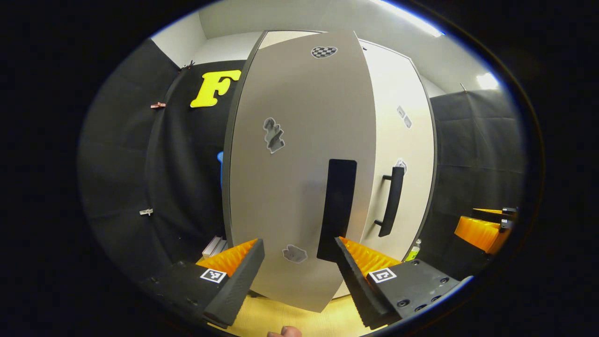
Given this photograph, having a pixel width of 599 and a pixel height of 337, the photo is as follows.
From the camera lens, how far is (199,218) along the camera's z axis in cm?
71.3

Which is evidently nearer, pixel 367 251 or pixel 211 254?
pixel 367 251

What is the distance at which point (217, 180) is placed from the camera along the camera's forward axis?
29.80 inches

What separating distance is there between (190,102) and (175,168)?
0.482 meters

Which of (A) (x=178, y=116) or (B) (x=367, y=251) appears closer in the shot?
(B) (x=367, y=251)

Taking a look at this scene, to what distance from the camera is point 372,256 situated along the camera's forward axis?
9.3cm

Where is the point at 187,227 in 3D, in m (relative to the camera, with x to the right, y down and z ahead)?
(-0.697, 0.402, 0.674)

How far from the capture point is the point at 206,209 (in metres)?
0.733

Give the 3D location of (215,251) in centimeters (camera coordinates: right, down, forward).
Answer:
(-31.2, 34.3, 41.5)

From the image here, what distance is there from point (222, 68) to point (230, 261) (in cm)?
119.4

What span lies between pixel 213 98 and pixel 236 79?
20.9 centimetres

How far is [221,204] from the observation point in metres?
0.764

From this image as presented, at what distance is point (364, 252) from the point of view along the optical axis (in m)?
0.101

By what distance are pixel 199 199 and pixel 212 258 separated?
0.823 m

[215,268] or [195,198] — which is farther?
[195,198]

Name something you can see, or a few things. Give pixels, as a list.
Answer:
- black handle [338,208]

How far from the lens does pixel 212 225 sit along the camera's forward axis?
2.431 ft

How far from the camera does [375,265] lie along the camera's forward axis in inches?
3.12
